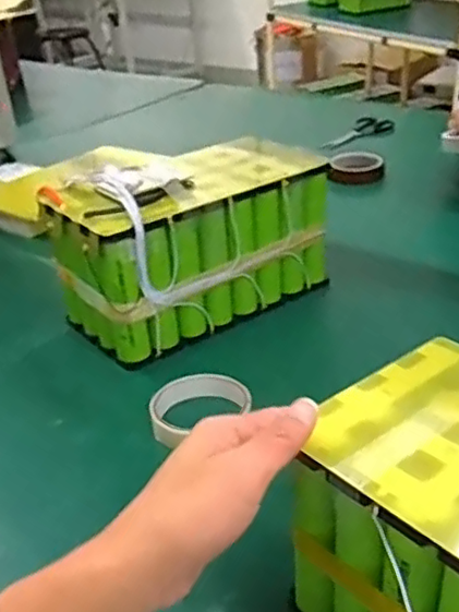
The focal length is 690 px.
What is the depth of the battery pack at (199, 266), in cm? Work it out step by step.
Endpoints: (38, 209), (326, 209)
Actual size ~ 30.7 cm
Size in the image = 326 - 38 = 288 px
Depth = focal length * actual size / size in the image = 690 * 30.7 / 288 = 73.6 cm
